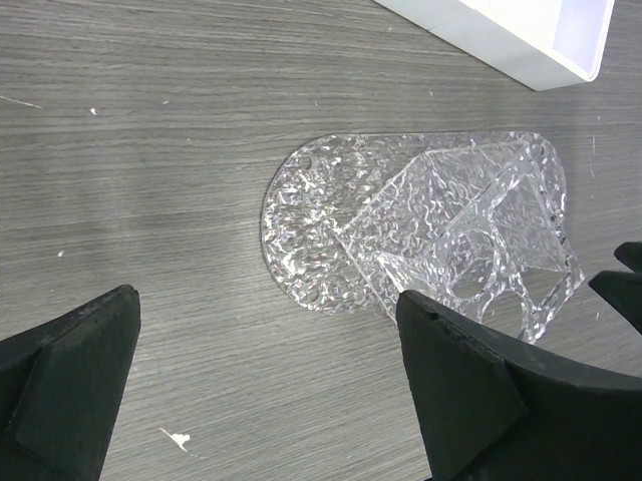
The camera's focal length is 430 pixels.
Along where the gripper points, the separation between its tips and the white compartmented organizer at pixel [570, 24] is 270mm.
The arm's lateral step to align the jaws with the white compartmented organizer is 238mm to the right.
